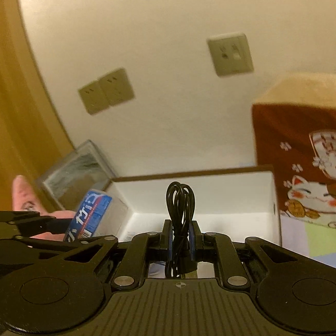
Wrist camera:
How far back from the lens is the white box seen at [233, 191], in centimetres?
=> around 33.7 cm
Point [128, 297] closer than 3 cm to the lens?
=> no
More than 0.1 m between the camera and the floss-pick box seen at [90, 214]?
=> yes
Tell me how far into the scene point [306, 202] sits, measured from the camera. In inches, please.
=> around 10.5 in
